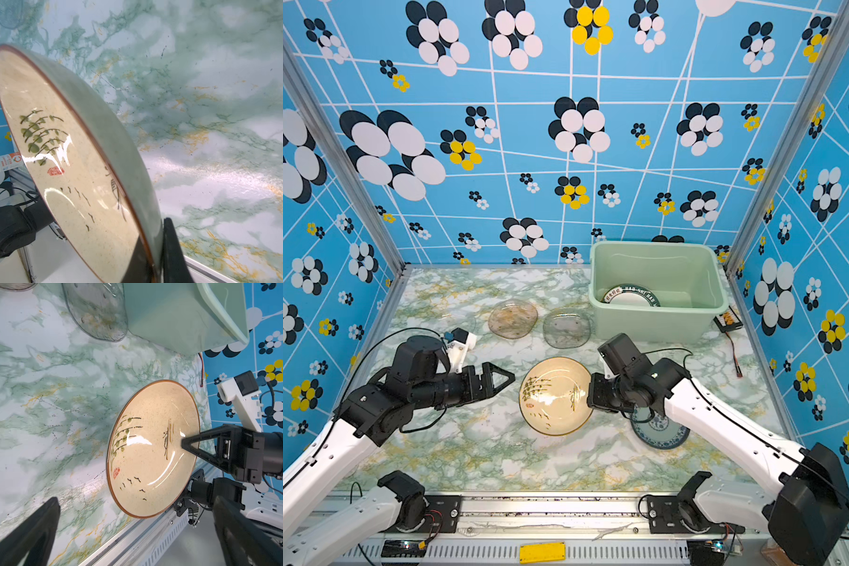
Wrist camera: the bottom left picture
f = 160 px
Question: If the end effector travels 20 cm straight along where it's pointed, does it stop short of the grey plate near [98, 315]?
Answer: Yep.

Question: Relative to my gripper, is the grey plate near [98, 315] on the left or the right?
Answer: Looks like left.

